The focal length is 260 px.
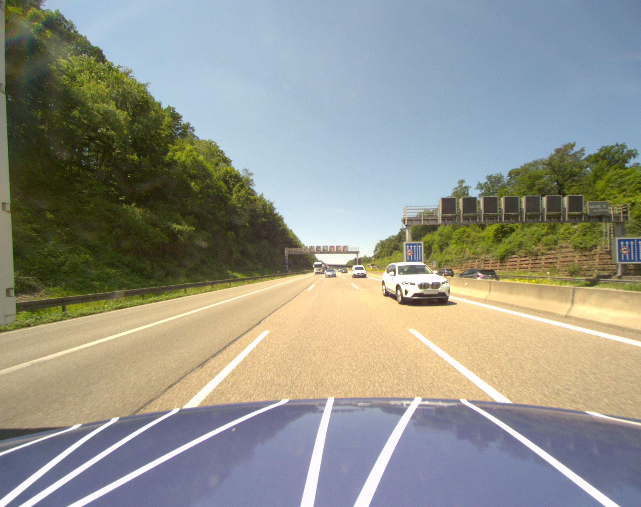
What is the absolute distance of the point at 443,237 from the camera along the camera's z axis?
6807cm

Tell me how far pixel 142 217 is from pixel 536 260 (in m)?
49.5

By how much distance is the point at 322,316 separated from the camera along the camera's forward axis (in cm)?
869

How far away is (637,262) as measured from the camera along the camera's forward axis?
2195cm

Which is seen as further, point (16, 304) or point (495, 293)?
point (495, 293)

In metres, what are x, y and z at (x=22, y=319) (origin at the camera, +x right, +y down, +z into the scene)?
(-2.58, 0.57, 2.31)

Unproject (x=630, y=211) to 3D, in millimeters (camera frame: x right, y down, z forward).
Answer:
(30382, -4044, 24350)

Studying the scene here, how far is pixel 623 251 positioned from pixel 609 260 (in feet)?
17.3

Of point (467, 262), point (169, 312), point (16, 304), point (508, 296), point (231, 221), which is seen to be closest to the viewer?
point (16, 304)

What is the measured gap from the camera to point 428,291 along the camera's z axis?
10.6 meters

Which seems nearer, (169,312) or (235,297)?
(169,312)

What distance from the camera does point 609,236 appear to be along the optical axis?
78.4ft

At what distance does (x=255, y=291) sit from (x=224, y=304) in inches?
283

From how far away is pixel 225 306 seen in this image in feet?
39.7

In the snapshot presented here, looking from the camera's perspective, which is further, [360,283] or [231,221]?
[231,221]

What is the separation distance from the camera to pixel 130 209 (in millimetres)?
26013

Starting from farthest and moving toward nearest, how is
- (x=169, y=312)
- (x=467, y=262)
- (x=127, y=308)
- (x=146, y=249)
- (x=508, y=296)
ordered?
(x=467, y=262) → (x=146, y=249) → (x=127, y=308) → (x=169, y=312) → (x=508, y=296)

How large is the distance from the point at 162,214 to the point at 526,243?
49249 millimetres

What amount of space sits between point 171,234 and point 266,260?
45.0 meters

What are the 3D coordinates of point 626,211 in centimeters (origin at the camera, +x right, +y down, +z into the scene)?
(3166, -435, 2570)

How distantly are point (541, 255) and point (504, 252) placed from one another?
7.07 metres

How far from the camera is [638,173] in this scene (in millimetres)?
41648

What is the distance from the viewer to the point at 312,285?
24.4 m
